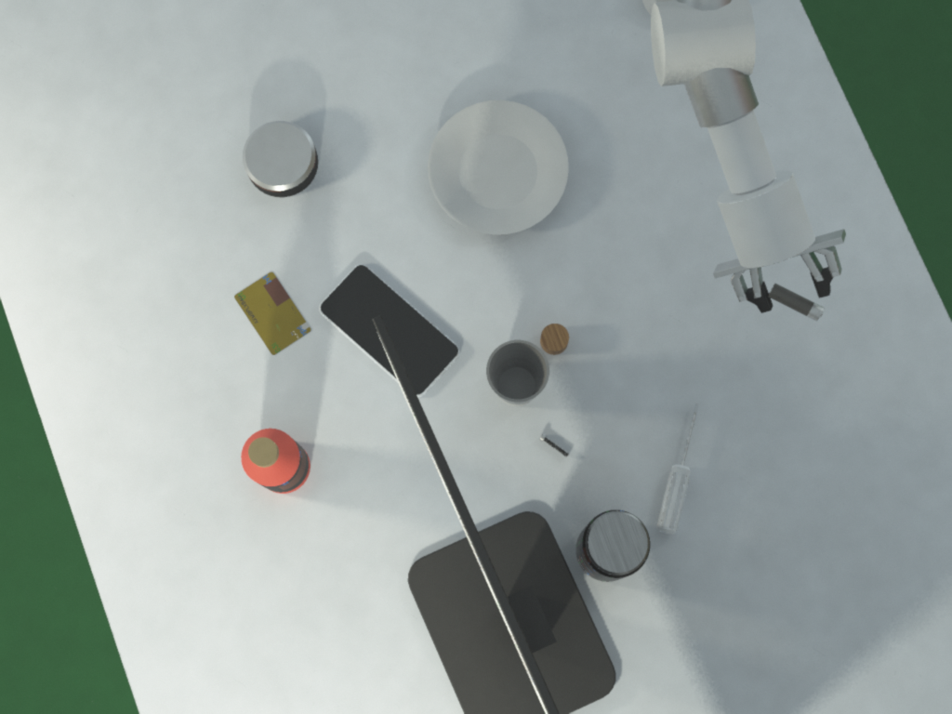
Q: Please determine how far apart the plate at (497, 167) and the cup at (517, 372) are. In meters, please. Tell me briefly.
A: Roughly 0.25 metres in a straight line.
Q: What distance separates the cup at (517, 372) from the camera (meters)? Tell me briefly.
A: 1.57 metres from the camera.
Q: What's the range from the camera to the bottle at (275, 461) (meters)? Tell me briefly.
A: About 1.43 metres.
